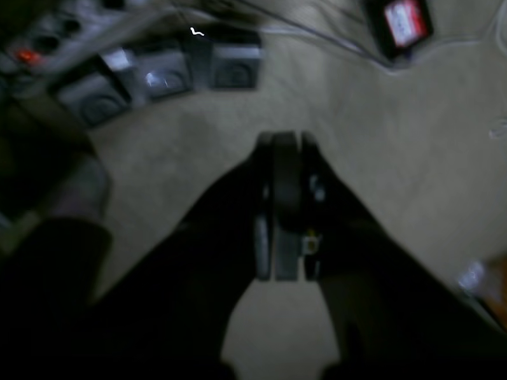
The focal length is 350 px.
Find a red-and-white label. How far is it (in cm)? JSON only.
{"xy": [403, 11], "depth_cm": 61.1}
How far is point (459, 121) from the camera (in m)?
0.933
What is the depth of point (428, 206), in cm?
110.3
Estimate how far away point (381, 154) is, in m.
0.927
